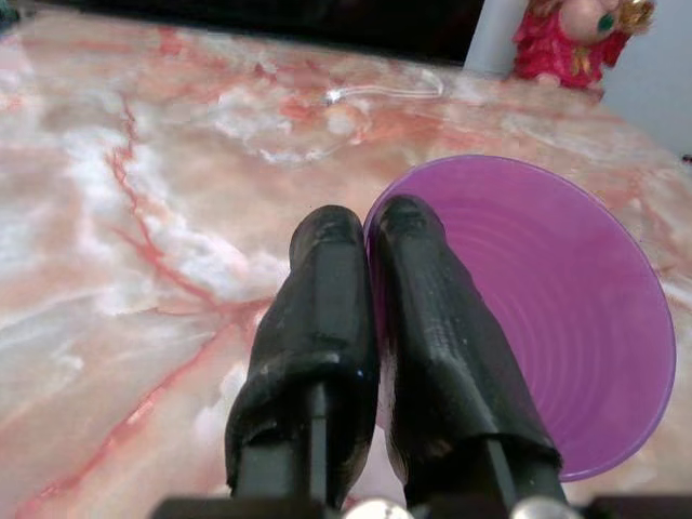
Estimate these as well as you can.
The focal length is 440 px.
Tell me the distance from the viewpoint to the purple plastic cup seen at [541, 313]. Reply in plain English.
About 12.8 cm from the camera.
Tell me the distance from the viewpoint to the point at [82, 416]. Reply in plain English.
About 20.3 cm from the camera.
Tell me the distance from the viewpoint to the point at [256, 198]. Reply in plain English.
About 36.1 cm from the camera.
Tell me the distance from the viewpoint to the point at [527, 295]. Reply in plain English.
About 12.9 cm from the camera.
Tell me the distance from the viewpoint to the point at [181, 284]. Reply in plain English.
About 27.5 cm from the camera.
